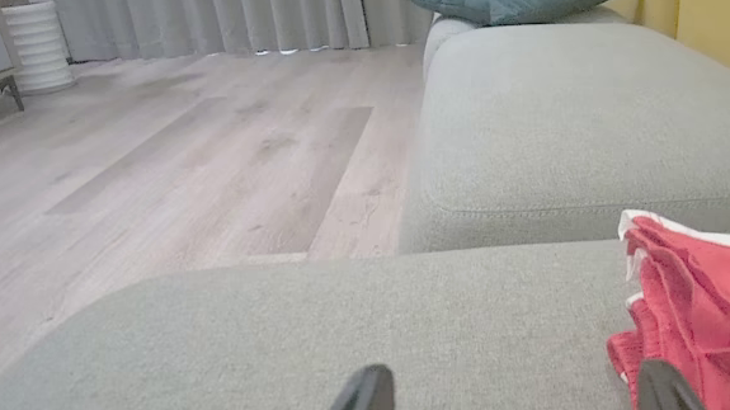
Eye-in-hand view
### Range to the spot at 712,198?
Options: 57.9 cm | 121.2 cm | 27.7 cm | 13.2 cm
57.9 cm

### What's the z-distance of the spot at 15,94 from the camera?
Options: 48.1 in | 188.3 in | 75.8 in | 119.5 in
119.5 in

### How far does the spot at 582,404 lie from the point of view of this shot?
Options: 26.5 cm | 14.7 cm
26.5 cm

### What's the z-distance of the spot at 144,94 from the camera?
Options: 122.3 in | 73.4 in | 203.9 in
122.3 in

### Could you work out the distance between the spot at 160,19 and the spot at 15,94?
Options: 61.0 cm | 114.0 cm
114.0 cm

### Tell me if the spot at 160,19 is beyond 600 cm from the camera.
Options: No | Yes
No

